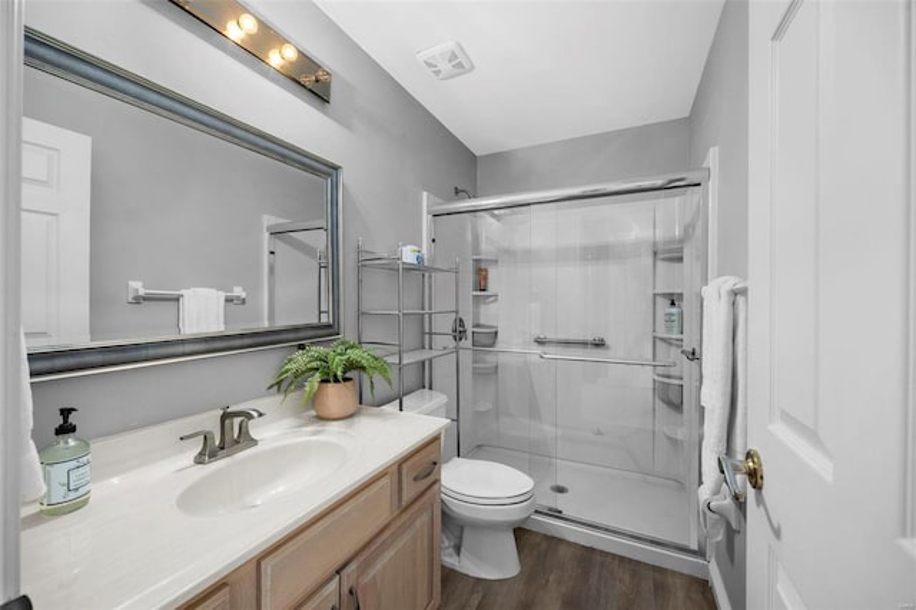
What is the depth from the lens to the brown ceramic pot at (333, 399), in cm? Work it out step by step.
Edge pixels: (312, 399), (358, 399)
Physical size parallel to the image plane ≈ 17.2 cm
Size in pixels = 358 − 312 = 46 px
Focal length ≈ 360 px
Distance from the camera = focal length × physical size / size in pixels = 360 × 17.2 / 46 = 134.6 cm
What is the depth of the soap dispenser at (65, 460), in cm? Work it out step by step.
Edge pixels: (65, 406), (67, 513)
Physical size parallel to the image plane ≈ 22.6 cm
Size in pixels = √((67 − 65)² + (513 − 406)²) = 107 px
Distance from the camera = focal length × physical size / size in pixels = 360 × 22.6 / 107 = 76.0 cm
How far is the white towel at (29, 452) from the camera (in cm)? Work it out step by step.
Edge pixels: (23, 331), (23, 504)
Physical size parallel to the image plane ≈ 25.9 cm
Size in pixels = 504 − 331 = 173 px
Distance from the camera = focal length × physical size / size in pixels = 360 × 25.9 / 173 = 53.9 cm
